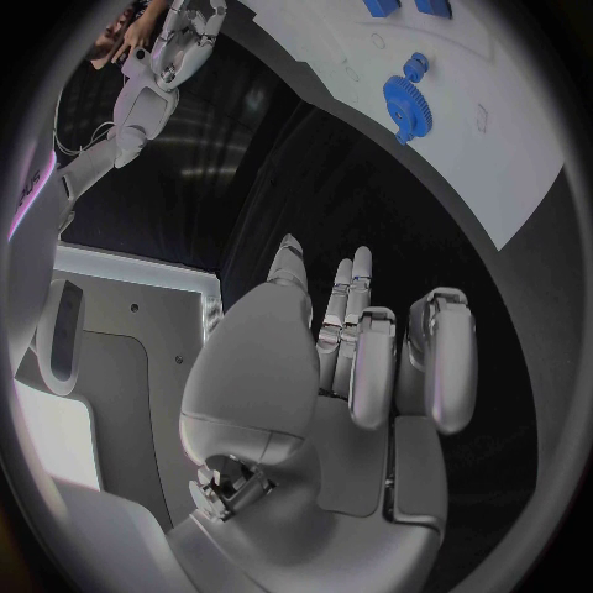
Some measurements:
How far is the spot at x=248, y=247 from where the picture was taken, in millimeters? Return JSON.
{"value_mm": 908}
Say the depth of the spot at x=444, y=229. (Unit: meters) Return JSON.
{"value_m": 0.240}
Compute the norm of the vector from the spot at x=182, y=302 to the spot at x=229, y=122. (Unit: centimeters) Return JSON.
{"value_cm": 96.4}
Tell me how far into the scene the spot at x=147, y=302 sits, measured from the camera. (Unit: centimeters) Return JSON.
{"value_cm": 87.6}
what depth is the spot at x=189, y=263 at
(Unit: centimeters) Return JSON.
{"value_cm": 113.3}
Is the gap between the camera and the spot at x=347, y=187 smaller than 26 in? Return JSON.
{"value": true}
